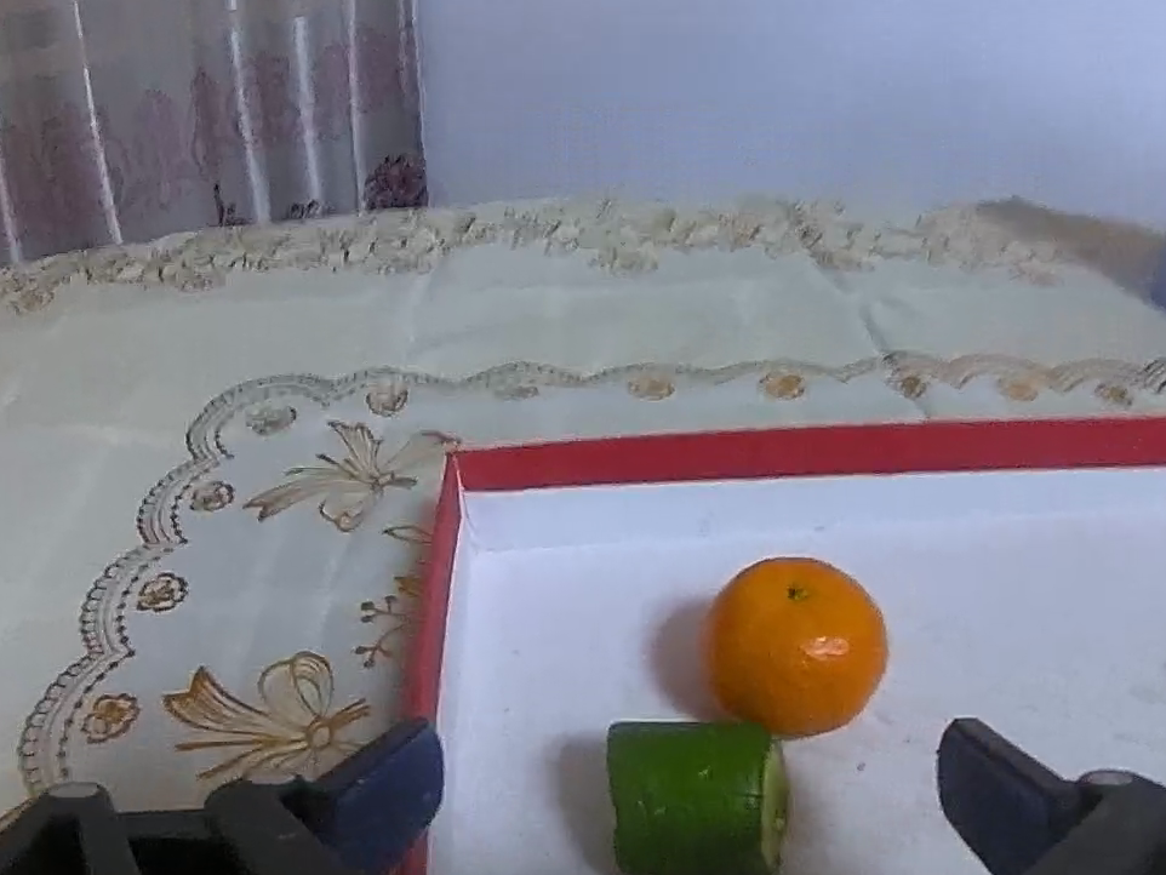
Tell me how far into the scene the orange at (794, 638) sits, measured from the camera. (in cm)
The orange at (794, 638) sits about 19.5cm away.
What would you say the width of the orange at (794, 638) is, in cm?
It measures about 4.2cm.
